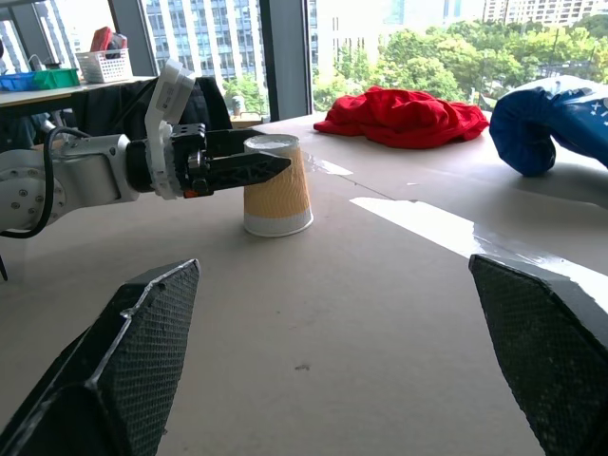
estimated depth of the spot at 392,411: 7.6 in
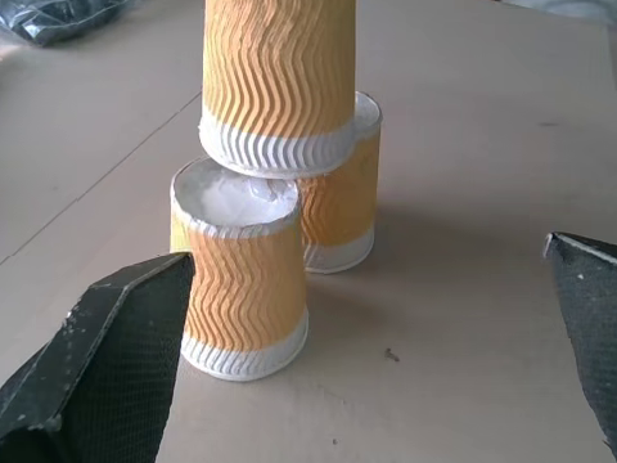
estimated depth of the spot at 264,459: 8.1 in
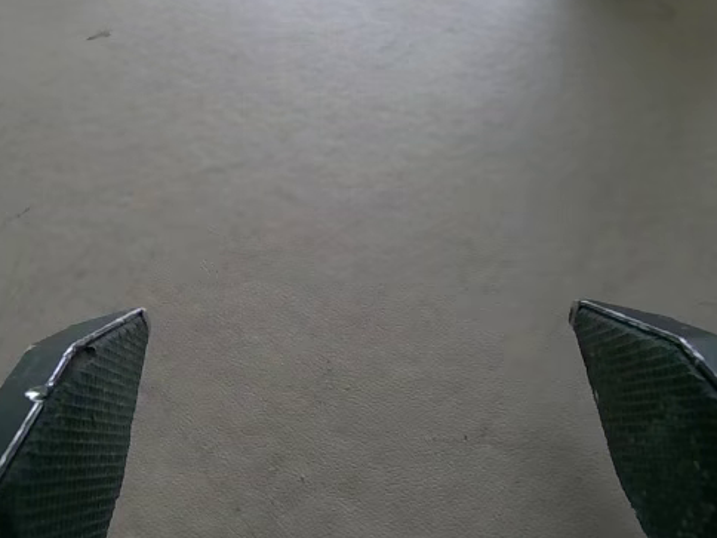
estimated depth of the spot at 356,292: 5.0 in
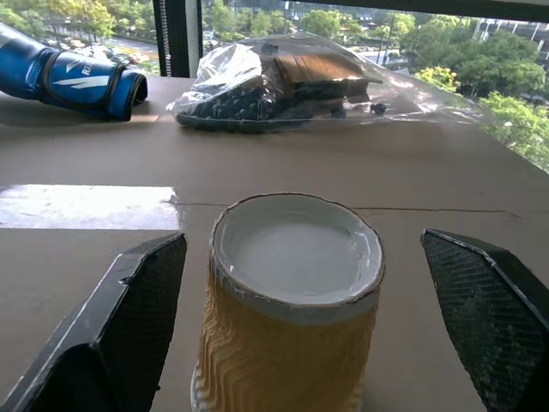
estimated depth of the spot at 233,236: 3.4 in
